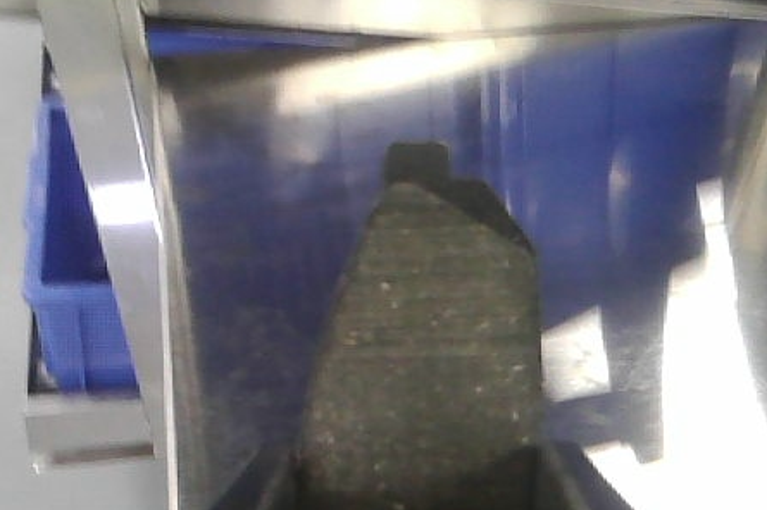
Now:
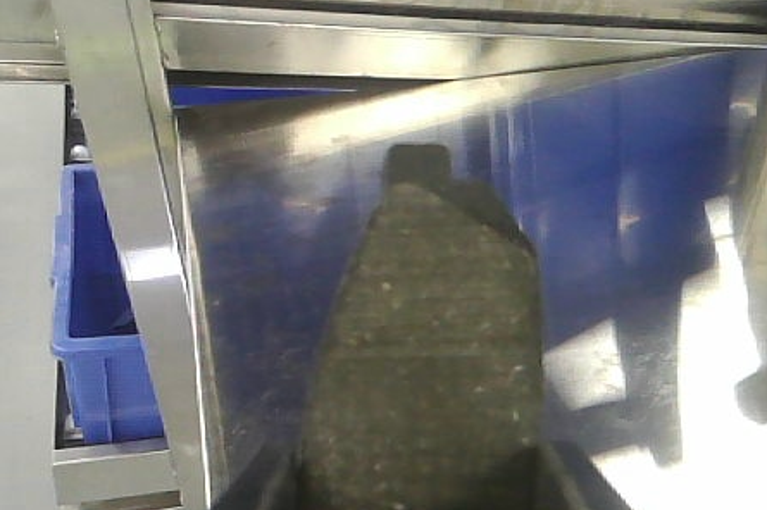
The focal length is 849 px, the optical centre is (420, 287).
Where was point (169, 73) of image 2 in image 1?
[148, 18]
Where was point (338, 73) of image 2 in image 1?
[326, 26]
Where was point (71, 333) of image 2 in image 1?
[44, 278]
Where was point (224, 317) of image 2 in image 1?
[197, 289]
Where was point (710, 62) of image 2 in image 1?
[711, 33]
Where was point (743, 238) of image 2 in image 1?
[734, 227]
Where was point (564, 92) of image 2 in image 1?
[559, 58]
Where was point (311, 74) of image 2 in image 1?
[297, 27]
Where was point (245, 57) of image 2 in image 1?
[229, 5]
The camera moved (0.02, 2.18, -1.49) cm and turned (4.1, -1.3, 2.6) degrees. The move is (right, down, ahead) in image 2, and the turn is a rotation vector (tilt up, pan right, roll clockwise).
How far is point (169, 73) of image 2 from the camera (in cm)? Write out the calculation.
Same point in image 1: (148, 18)
Lens distortion: small
Corrected for the turn = (148, 18) rotated by (-4.1, 1.3, -2.6) degrees = (164, 97)
Shift in y = 97 - 73 = 24 px
Pixels from centre = 97 - 287 = -190 px
Depth = (focal length · move down - pixels from centre · move ahead) / shift = (849 · 2.18 - (-190) · (-1.49)) / 24 = (1850.82 - 283.1) / 24 = 1567.72 / 24 = 65.3 cm
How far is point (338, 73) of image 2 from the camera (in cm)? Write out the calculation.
Same point in image 1: (326, 26)
Lens distortion: small
Corrected for the turn = (326, 26) rotated by (-4.1, 1.3, -2.6) degrees = (337, 96)
Shift in y = 96 - 73 = 23 px
Pixels from centre = 96 - 287 = -191 px
Depth = (focal length · move down - pixels from centre · move ahead) / shift = (849 · 2.18 - (-191) · (-1.49)) / 23 = (1850.82 - 284.59) / 23 = 1566.23 / 23 = 68.1 cm
